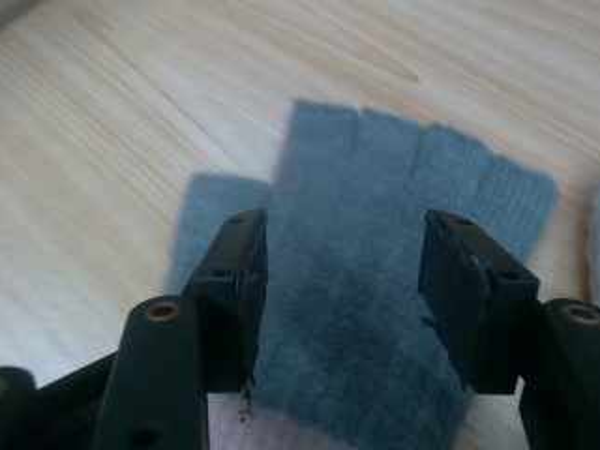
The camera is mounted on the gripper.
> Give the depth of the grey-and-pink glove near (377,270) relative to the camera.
4.2 in.
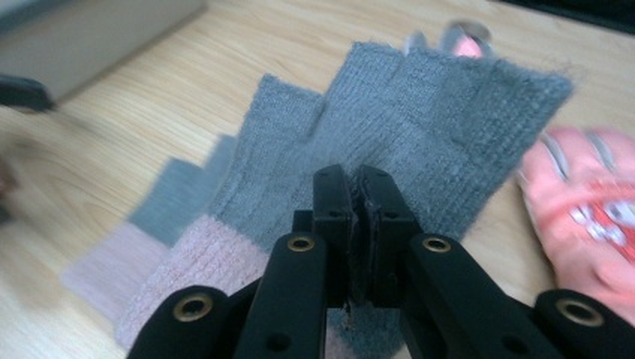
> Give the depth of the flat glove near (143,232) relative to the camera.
8.8 in.
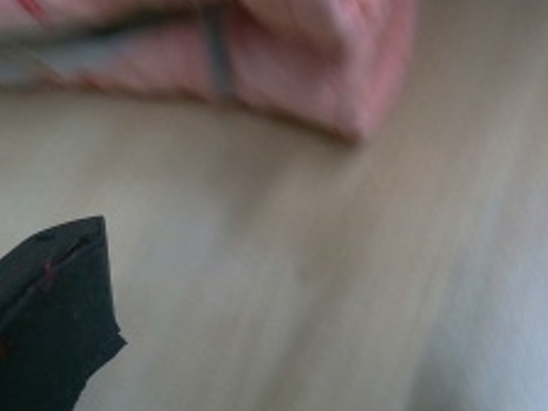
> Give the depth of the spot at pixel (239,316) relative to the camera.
5.9 in.
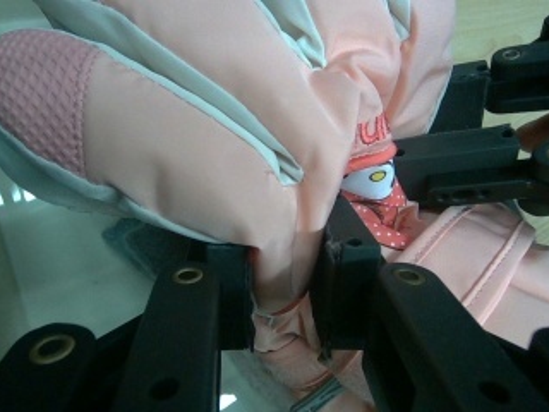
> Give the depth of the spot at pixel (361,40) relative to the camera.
3.3 in.
